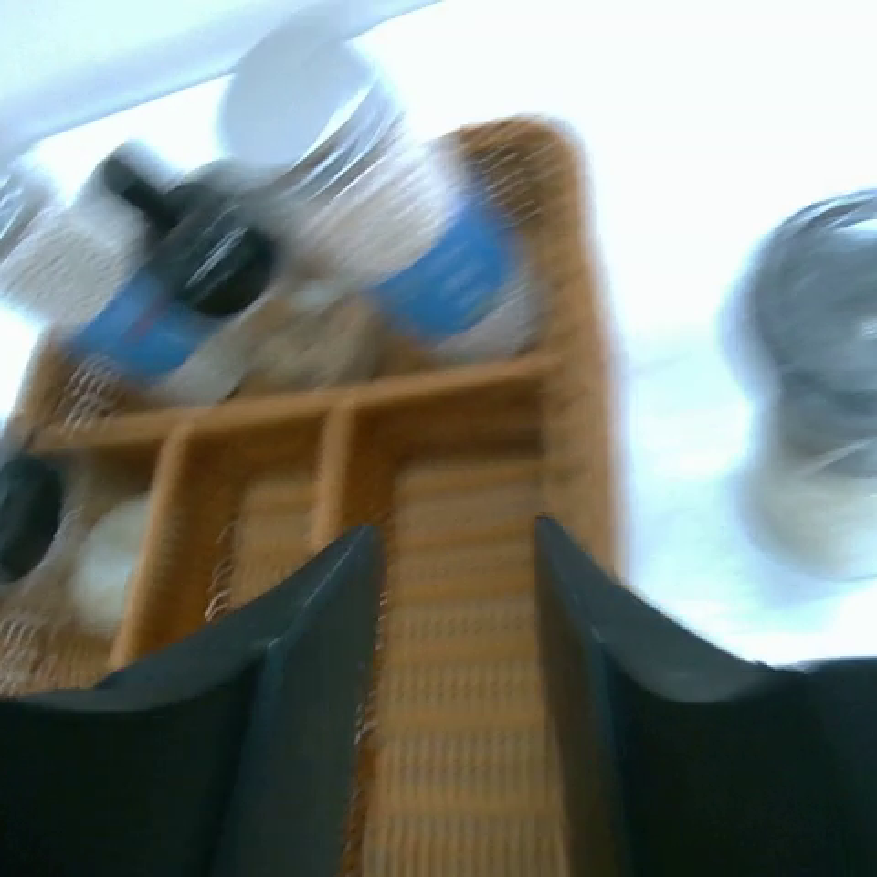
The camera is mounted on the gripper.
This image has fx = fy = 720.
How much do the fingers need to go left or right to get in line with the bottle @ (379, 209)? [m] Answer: 0.025 to the left
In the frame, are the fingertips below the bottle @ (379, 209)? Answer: yes
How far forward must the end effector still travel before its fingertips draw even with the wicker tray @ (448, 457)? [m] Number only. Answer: 0.117
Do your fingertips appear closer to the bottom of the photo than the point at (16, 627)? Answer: no
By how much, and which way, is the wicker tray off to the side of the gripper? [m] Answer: 0.007 to the left
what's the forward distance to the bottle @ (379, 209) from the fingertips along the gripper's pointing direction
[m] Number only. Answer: 0.116
